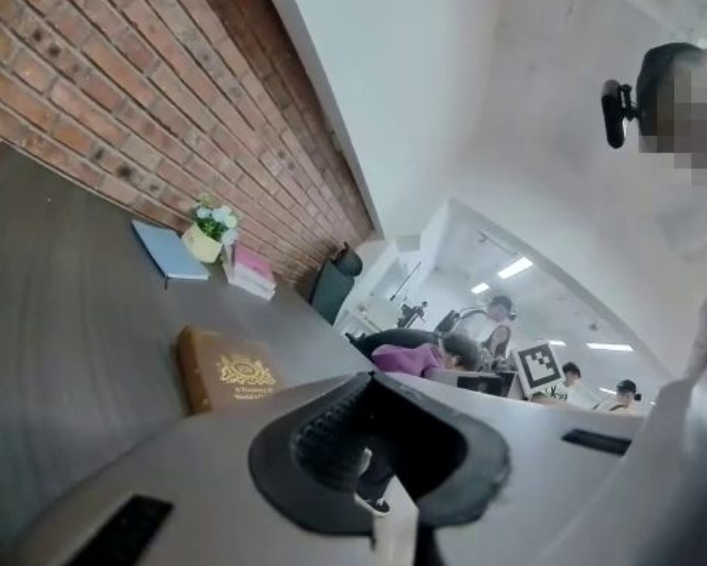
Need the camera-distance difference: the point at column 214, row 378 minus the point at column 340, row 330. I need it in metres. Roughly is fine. -1.7
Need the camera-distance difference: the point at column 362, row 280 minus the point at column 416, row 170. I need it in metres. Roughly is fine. 0.4
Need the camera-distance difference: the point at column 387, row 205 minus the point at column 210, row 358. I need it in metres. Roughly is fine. 1.1
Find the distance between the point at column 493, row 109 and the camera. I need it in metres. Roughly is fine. 1.5
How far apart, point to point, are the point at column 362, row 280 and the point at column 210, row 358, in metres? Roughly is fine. 1.5
